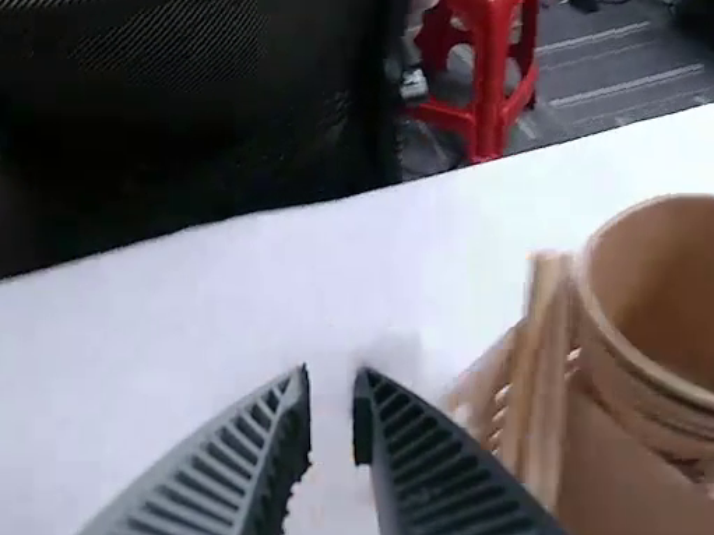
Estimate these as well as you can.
So how far away from us is the point at (310, 507) in this picture, in cm? No need to be exact. Leave out the unit.
Answer:
30
How far off is the point at (331, 348) from whoever took this picture, in cm? No need to be exact. Leave out the unit.
Answer:
34
Camera distance of the point at (449, 264), in cm? No need to be exact. Leave out the unit.
Answer:
37
